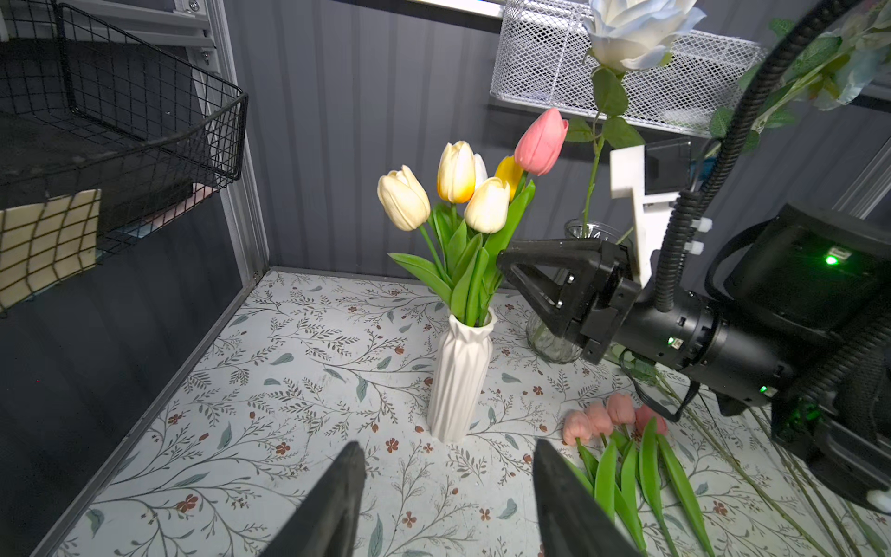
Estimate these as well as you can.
how far in front of the tool tip is the white ribbed vase at (461, 376), along the approach
Tell me briefly.
Roughly 19.2 cm ahead of the tips.
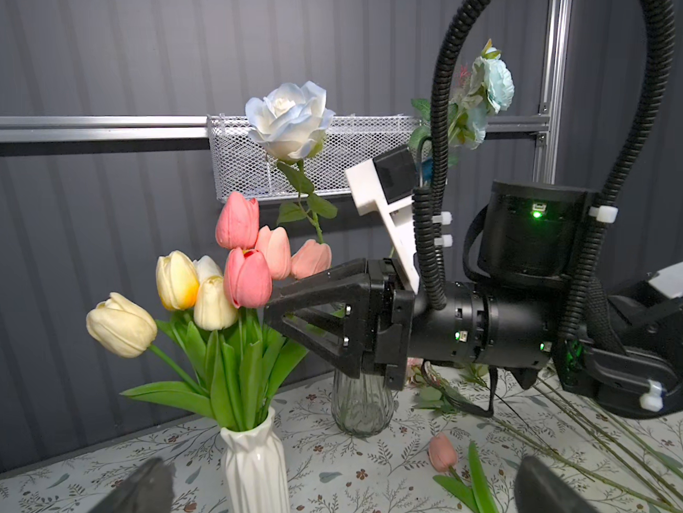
how far in front of the tool tip is the pink tulips at (247, 278), along the approach
Tell me briefly.
Roughly 18.0 cm ahead of the tips.
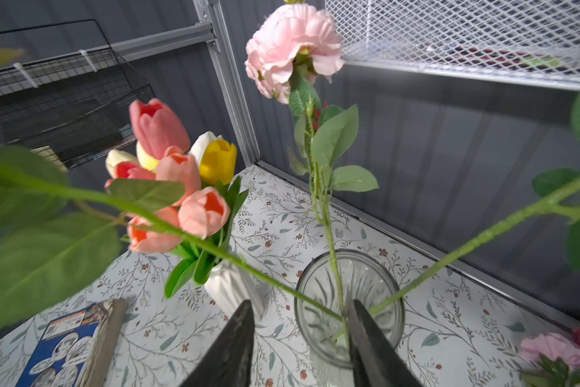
how far in front of the tool tip is the ruffled pale pink bloom at (295, 46), along the approach
Tell me briefly.
Roughly 13.5 cm ahead of the tips.
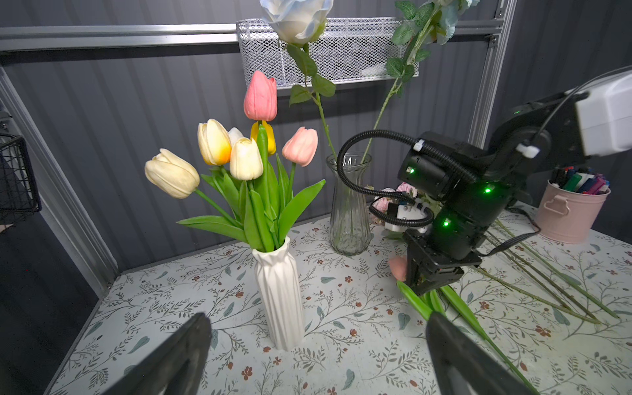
how far in front of the tool tip is the ribbed white vase at (278, 294), along the approach
Tell me briefly.
Roughly 15.0 cm ahead of the tips.
